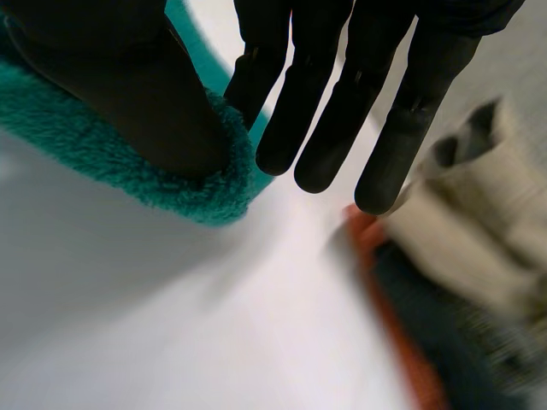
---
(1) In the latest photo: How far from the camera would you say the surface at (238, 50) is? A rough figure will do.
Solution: 15 in
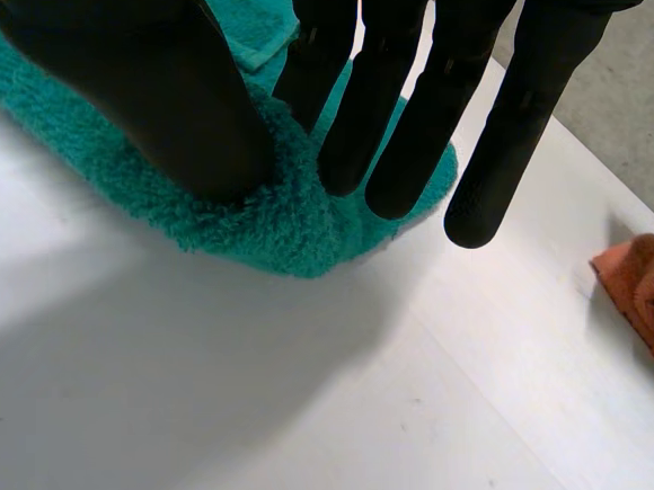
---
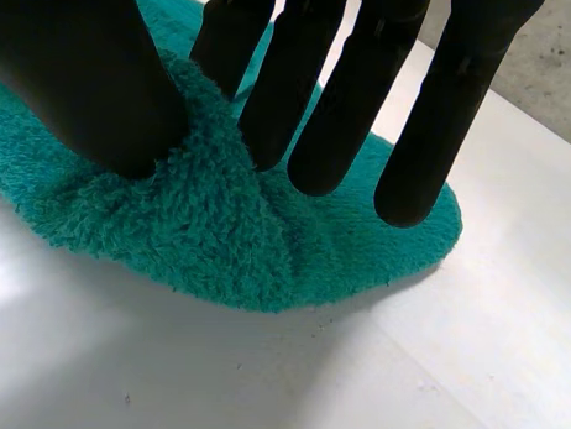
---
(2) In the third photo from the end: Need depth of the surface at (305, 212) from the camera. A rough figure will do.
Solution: 12 in
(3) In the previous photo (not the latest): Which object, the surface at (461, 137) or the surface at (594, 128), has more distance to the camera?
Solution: The surface at (594, 128)
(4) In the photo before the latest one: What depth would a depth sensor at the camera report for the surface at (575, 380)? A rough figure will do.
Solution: 9 in
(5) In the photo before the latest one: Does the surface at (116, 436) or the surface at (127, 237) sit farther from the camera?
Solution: The surface at (127, 237)
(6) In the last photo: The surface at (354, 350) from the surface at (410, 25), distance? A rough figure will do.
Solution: 4 in
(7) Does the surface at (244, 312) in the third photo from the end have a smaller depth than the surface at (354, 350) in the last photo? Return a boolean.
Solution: False
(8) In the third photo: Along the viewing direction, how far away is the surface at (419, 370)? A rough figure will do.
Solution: 7 in
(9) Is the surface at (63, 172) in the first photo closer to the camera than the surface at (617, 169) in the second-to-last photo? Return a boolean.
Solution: True
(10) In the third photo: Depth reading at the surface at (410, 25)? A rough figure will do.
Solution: 5 in
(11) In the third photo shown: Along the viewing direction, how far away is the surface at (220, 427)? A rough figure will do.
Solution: 5 in
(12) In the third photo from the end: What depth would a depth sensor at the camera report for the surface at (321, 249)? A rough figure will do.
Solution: 12 in
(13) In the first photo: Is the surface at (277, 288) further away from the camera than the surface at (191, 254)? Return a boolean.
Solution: True
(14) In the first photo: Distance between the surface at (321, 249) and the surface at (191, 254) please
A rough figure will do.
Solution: 5 in
